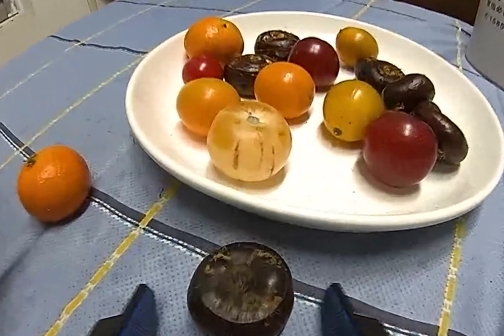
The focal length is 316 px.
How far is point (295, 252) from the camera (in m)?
0.145
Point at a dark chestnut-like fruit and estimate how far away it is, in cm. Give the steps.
Pixel: (240, 293)
Edges: (194, 271), (289, 318)
Span in pixels = √((289 − 194)² + (318 − 271)²) = 106 px
True span ≈ 4.1 cm
Distance = focal length × true span ÷ span in pixels = 316 × 4.1 ÷ 106 = 12.2 cm
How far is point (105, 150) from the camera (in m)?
0.201
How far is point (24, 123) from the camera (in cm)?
24.0
